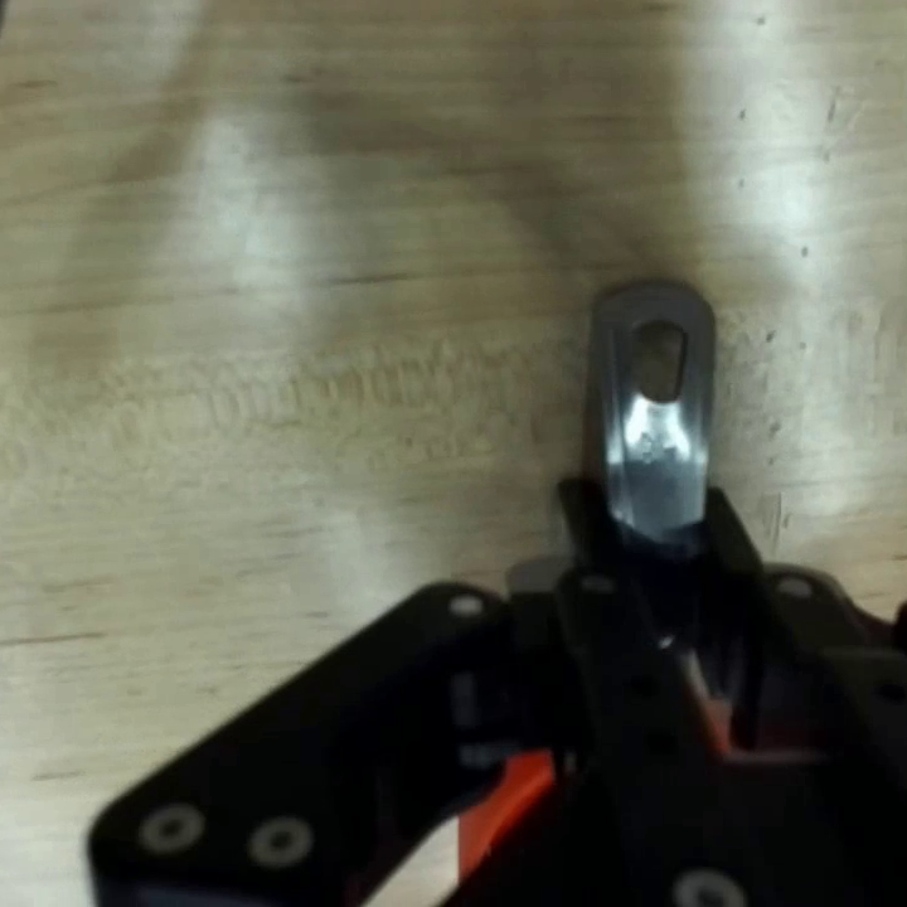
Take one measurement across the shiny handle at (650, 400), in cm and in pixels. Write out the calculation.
True size ≈ 4.4 cm
Opposite edges: (646, 550), (655, 281)
Apparent size = √((655 - 646)² + (550 - 281)²) = 269 px
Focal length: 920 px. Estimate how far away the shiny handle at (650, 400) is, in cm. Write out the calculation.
Distance = focal length × true size / apparent size = 920 × 4.4 / 269 = 15.0 cm
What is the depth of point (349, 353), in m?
0.157
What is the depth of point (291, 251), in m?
0.151
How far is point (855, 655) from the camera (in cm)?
10.4
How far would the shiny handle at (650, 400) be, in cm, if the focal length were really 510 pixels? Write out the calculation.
Distance = focal length × true size / apparent size = 510 × 4.4 / 269 = 8.3 cm
